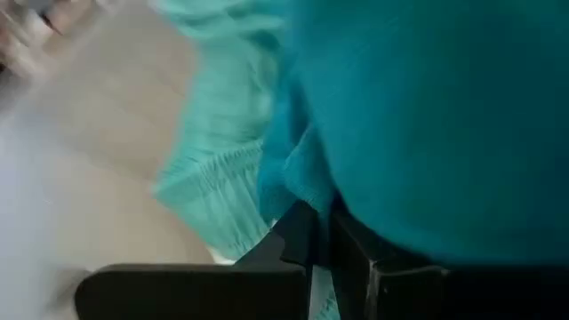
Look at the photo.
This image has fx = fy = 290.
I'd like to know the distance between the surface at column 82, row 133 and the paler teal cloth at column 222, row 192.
12.2 centimetres

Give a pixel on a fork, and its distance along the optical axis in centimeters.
I can't tell, because I don't see any fork.

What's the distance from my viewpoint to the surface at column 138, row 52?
19.0 centimetres

